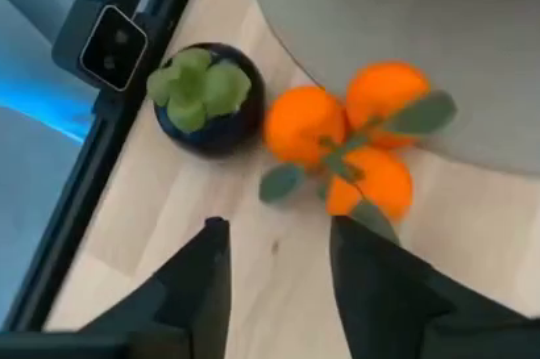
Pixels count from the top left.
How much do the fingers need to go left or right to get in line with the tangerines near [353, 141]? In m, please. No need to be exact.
0.04 right

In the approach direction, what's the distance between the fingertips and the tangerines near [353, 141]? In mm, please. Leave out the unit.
101

